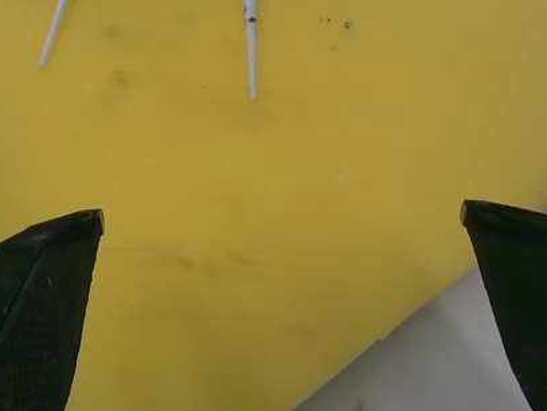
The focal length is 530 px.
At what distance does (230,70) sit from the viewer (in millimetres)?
183

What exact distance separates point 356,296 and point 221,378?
4.9 centimetres

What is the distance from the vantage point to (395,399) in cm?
17.4

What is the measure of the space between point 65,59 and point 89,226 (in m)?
0.105

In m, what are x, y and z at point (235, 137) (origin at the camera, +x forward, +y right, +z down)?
(0.178, -0.013, -0.023)

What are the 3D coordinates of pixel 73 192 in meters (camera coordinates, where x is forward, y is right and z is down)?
(0.167, -0.065, -0.004)

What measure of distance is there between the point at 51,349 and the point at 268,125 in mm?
118

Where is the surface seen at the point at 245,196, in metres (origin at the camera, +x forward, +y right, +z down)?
(0.174, -0.010, -0.003)

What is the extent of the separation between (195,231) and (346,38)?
90mm

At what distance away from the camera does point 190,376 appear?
0.159m

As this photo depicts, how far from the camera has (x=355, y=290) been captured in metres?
0.173

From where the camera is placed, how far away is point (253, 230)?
0.172m

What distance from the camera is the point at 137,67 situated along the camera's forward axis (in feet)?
0.586

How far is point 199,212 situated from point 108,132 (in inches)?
1.63

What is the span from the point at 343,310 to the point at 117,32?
12.3 cm

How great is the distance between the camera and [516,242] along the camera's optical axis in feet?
0.290

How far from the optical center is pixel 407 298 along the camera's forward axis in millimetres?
175

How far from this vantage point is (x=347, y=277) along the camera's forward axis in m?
0.173
